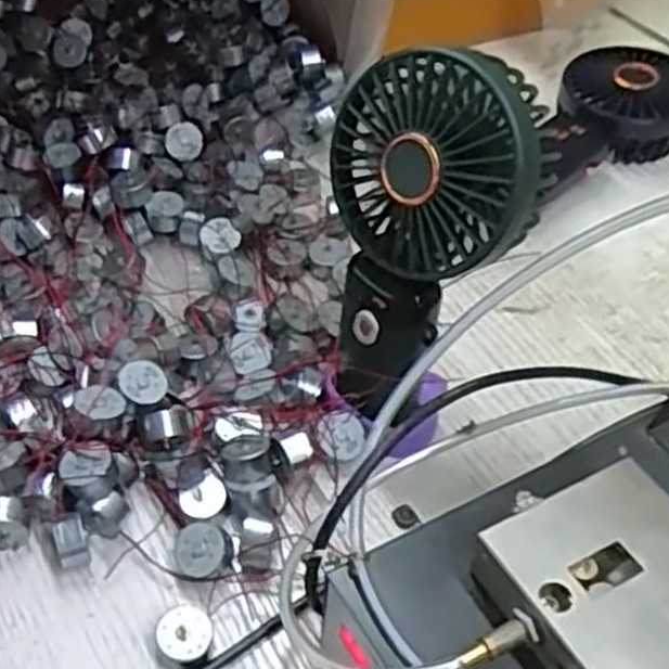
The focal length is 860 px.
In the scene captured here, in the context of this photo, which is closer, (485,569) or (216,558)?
(485,569)

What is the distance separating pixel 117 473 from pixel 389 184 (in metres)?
0.17

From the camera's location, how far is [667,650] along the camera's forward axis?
0.868ft

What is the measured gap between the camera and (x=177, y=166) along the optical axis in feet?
1.70

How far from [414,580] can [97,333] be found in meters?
0.21

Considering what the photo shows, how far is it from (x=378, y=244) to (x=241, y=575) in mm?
152

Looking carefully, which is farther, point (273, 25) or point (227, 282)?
point (273, 25)

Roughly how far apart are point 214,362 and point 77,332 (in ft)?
0.23

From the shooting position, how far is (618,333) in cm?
48.0

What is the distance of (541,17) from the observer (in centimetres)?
64.7

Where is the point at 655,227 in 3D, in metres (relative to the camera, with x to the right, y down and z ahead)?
(0.193, -0.065, 0.546)

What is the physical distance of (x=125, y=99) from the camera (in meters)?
0.52

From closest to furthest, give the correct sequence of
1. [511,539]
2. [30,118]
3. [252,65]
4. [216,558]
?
[511,539] < [216,558] < [30,118] < [252,65]

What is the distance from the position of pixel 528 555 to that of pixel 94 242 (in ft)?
1.05

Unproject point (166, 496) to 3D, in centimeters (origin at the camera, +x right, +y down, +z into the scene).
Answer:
(-7.7, 7.4, 38.4)

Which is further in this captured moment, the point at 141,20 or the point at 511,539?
the point at 141,20

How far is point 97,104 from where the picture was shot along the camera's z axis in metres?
0.52

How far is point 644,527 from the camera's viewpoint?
0.949ft

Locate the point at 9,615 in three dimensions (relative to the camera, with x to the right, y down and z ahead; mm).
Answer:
(-139, 120, 351)

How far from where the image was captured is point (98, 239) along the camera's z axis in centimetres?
49.7

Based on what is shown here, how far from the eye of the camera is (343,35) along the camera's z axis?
0.56 m

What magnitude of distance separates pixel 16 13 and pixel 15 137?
104 mm

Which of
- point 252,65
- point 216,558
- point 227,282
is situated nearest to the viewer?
point 216,558
